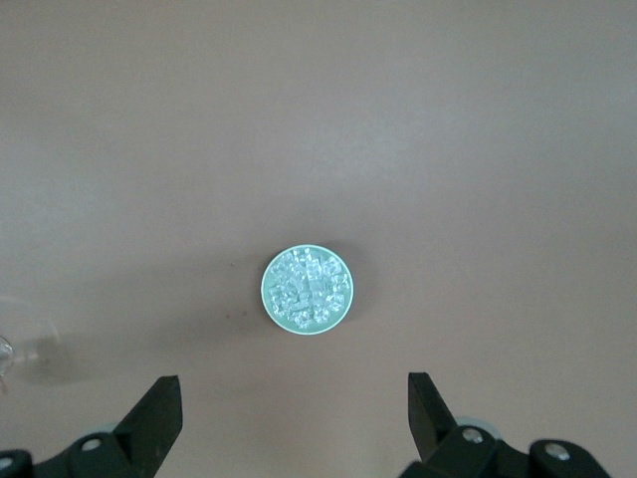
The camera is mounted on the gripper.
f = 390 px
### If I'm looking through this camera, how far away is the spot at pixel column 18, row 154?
0.583m.

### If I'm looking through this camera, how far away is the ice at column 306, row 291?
0.580m.

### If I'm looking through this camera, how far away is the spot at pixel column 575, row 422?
0.654m.

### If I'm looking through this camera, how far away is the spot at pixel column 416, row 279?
0.616m.

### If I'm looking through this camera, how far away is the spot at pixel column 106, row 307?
0.615m.

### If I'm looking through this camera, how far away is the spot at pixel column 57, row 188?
0.590m.

